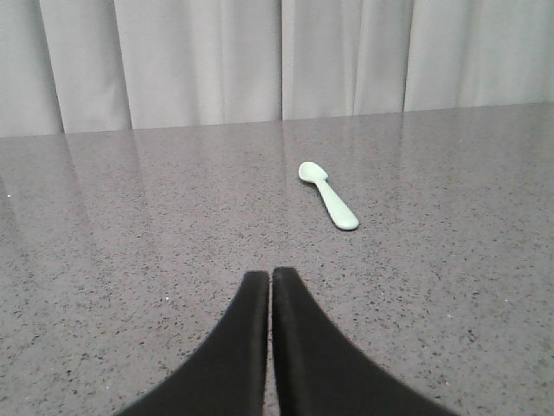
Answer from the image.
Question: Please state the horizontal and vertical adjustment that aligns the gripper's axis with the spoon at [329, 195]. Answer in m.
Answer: right: 0.071 m, down: 0.098 m

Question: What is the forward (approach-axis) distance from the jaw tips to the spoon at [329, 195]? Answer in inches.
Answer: 12.4 in

